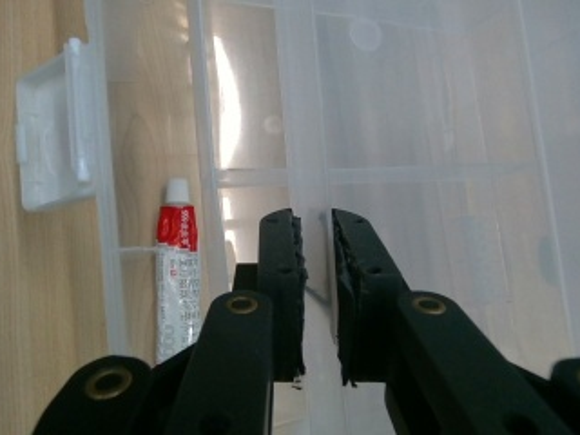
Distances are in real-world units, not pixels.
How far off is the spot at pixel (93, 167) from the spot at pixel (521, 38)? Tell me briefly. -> That's roughly 239 mm.
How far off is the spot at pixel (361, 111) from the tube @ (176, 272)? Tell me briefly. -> That's roughly 143 mm.
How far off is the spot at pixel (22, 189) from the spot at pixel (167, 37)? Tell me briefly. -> That's roughly 158 mm.
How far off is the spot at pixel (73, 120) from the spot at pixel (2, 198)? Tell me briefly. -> That's roughly 107 mm.
